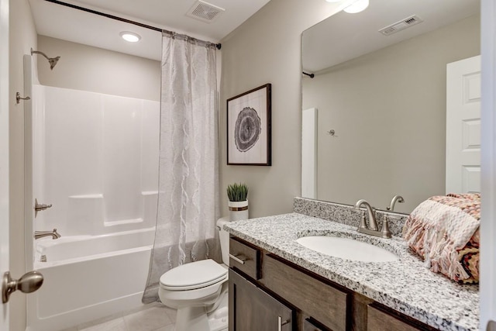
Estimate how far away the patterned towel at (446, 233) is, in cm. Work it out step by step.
Opposite edges: (454, 193), (455, 281)
Actual size ~ 26.1 cm
Size in pixels = sqrt((455 - 454)**2 + (281 - 193)**2) = 88 px
Focal length ~ 250 px
Distance from the camera = focal length * actual size / size in pixels = 250 * 26.1 / 88 = 74.1 cm
